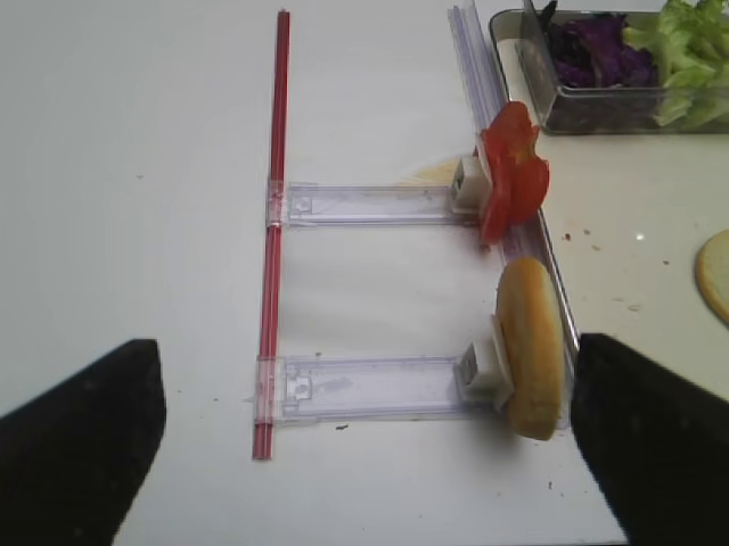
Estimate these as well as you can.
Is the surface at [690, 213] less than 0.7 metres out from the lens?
Yes
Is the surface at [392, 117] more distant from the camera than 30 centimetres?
Yes
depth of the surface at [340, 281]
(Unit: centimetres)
35.7 centimetres
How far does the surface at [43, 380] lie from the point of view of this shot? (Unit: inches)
12.4 inches
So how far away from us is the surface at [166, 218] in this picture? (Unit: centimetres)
37.2 centimetres
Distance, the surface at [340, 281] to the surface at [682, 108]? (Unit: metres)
0.280 metres
